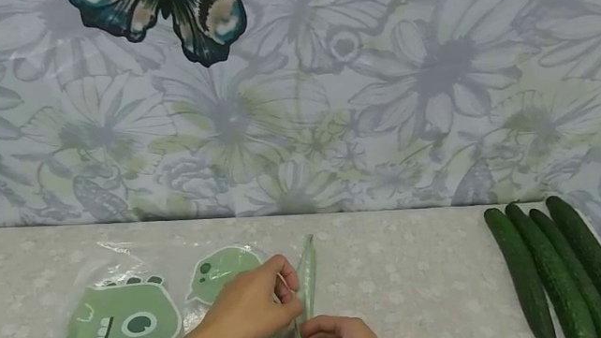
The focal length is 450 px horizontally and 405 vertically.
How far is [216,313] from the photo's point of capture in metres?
0.46

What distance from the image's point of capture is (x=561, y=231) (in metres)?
0.68

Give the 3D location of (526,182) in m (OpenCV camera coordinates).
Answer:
(0.365, 0.026, 0.732)

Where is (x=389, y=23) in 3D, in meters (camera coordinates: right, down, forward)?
(0.093, -0.167, 0.494)

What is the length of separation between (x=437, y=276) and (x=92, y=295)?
48.5 cm

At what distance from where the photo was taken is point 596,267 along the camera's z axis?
62.6 centimetres

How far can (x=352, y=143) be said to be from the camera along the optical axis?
63.7 centimetres

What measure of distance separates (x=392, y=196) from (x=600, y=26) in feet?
1.14

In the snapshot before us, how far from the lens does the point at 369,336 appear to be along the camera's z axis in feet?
1.58

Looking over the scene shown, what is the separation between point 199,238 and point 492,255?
1.468 ft

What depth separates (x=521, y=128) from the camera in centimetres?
64.3

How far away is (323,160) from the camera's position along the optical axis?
2.136ft

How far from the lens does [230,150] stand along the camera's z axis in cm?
61.3

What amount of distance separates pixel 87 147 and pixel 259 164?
225 millimetres

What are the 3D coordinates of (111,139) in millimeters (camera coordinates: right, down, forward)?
(-246, -42, 598)

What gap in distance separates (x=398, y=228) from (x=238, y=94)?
342 millimetres

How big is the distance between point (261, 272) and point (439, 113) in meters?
0.33

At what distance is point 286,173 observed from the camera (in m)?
0.68
